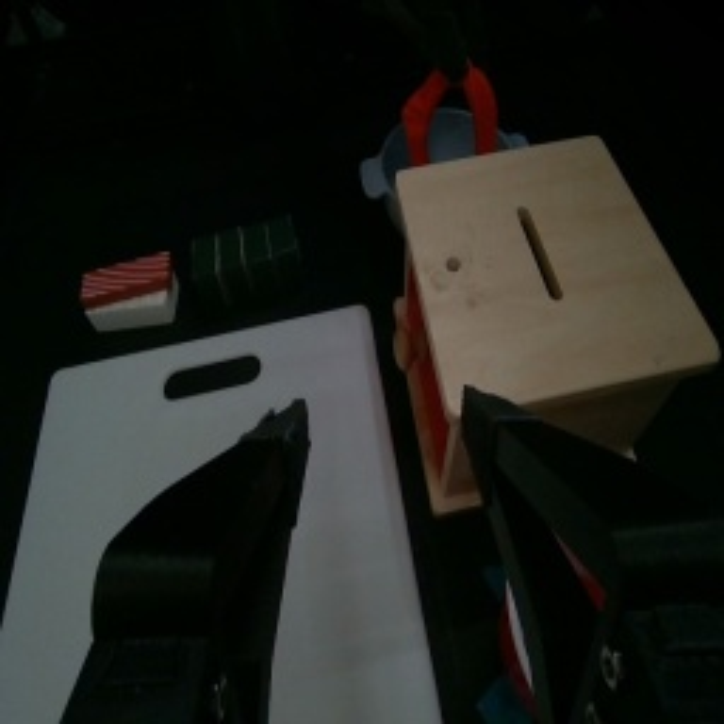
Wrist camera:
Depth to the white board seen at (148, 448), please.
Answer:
31 cm
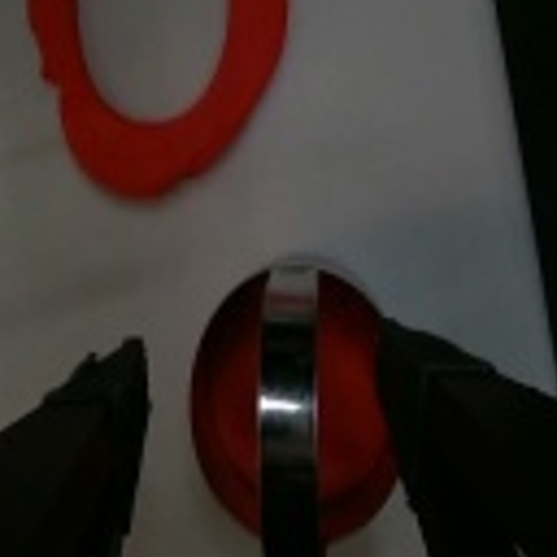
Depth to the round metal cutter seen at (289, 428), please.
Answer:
14 cm
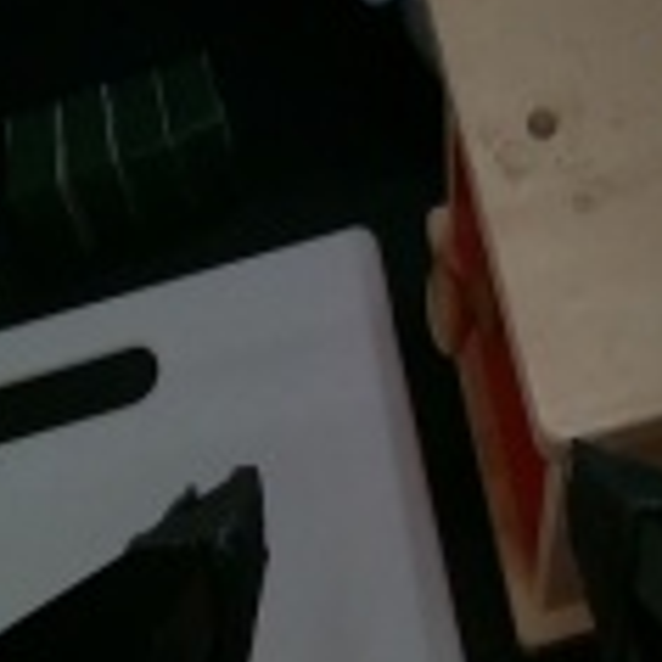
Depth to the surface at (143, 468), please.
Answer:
30 cm
